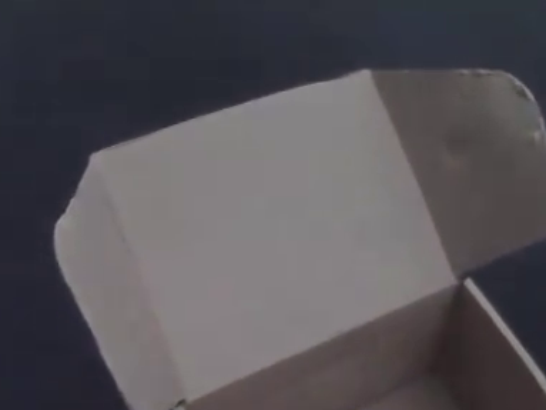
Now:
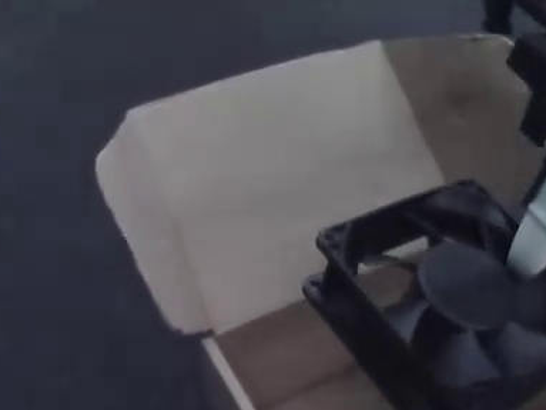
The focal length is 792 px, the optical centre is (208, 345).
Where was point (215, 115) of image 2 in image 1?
[189, 158]
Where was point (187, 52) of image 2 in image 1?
[160, 60]
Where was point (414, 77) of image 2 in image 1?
[407, 114]
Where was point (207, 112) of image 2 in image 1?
[180, 155]
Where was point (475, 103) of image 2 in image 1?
[474, 147]
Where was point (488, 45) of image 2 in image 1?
[491, 81]
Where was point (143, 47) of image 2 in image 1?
[113, 55]
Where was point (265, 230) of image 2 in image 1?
[242, 288]
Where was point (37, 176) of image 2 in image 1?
[0, 198]
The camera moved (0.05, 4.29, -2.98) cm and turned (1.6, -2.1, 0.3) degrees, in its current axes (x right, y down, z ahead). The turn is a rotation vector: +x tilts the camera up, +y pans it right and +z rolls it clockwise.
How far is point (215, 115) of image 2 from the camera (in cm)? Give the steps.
Match in image 1: (189, 158)
Lens distortion: too large to triangulate
Depth ~ 40.4 cm
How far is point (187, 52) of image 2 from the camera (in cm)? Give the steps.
Match in image 1: (160, 60)
Lens distortion: too large to triangulate
Depth ~ 72.2 cm
